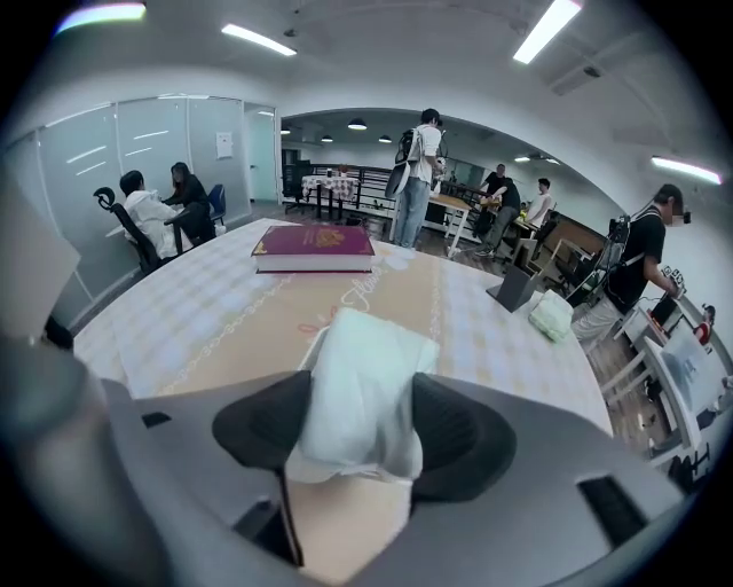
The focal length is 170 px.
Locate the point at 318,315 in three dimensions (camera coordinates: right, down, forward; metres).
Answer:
(-0.079, 0.040, 0.289)

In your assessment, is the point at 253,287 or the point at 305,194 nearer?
the point at 253,287

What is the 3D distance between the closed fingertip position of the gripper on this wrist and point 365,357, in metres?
0.021

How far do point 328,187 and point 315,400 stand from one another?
3.077 m

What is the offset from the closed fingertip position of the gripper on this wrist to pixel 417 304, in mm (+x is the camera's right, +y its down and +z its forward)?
(113, -29, 234)

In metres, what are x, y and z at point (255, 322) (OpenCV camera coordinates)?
(-0.181, 0.050, 0.258)

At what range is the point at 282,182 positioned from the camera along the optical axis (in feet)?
11.069

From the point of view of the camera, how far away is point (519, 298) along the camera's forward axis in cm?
33.2

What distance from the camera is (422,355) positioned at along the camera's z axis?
0.097m

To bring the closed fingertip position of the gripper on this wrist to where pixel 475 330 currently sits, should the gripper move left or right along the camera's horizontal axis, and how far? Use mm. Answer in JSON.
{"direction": "right", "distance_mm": 222}

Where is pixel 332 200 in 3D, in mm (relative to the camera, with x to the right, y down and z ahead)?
(-571, -1630, 2811)

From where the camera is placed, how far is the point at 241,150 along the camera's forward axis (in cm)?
230.2

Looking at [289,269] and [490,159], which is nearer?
[289,269]

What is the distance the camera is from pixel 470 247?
2.811m

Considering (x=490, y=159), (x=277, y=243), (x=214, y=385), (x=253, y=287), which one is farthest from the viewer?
(x=490, y=159)

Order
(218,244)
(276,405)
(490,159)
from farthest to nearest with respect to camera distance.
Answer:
(490,159)
(218,244)
(276,405)

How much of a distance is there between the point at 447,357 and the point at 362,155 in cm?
520.9

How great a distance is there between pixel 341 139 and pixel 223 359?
5399 millimetres

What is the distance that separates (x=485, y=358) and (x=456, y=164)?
5.140 meters

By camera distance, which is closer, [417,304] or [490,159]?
[417,304]

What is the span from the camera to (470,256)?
2472mm

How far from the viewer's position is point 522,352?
0.855 feet

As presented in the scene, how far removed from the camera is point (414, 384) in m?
0.087

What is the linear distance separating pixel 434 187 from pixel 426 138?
1.253m

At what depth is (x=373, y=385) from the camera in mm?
88

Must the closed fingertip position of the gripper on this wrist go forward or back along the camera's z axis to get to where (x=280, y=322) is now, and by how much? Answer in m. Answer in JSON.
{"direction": "forward", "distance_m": 0.160}

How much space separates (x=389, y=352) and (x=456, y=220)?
11.958ft
